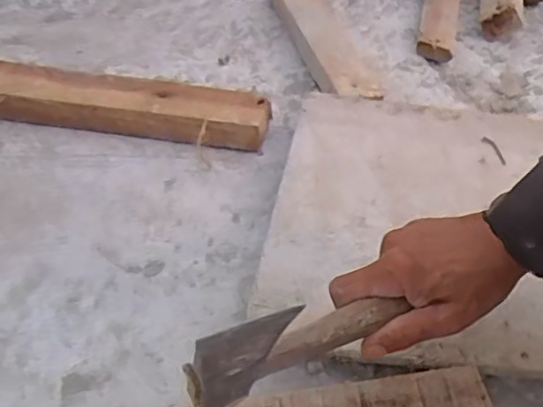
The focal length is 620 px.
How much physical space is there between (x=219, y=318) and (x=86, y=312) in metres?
0.111

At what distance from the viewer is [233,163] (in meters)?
0.718

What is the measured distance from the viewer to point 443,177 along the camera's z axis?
2.036 feet

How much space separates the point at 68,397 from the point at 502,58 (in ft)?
2.291

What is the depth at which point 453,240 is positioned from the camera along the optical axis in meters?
0.398

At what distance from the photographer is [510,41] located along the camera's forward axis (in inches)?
34.79

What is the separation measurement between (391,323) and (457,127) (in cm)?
34.8

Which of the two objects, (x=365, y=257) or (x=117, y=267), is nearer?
(x=365, y=257)

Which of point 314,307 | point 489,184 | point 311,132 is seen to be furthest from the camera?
point 311,132

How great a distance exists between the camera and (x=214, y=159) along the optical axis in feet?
2.374

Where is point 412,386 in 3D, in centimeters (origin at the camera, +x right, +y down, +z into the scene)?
(10.7, 13.9, 45.1)

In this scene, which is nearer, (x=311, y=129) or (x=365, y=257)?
(x=365, y=257)

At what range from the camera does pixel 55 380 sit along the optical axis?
0.537 m

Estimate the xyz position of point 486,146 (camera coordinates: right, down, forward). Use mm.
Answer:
(237, -65, 650)

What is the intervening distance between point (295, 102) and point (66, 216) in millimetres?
304

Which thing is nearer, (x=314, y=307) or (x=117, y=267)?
(x=314, y=307)

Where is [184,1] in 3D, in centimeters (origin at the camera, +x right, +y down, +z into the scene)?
(-12.2, -30.7, 101.4)

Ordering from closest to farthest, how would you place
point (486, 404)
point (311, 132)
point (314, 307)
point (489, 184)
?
point (486, 404)
point (314, 307)
point (489, 184)
point (311, 132)

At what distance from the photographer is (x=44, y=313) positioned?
58.5cm

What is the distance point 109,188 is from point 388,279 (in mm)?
375

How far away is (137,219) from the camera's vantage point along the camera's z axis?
650 millimetres

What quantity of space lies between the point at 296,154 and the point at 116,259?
0.196 metres

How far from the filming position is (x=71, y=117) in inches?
30.25
